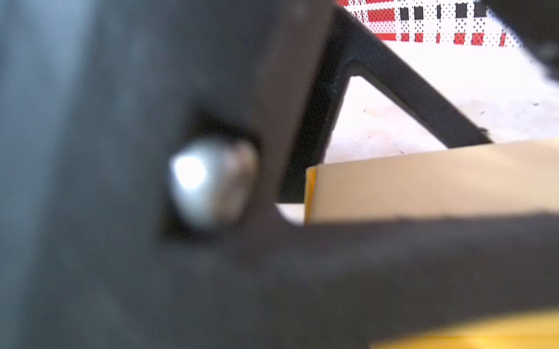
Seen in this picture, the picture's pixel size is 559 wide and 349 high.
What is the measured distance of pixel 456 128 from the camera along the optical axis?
0.090m

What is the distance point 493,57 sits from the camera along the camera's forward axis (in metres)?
0.341

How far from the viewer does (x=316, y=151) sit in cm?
10.3

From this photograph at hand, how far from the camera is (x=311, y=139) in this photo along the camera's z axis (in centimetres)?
10.3

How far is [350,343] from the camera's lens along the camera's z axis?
0.110 ft

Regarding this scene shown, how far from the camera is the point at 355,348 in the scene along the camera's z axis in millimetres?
33

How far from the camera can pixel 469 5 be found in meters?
0.421

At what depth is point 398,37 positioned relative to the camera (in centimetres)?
55.2

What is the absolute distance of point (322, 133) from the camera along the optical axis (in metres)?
0.102
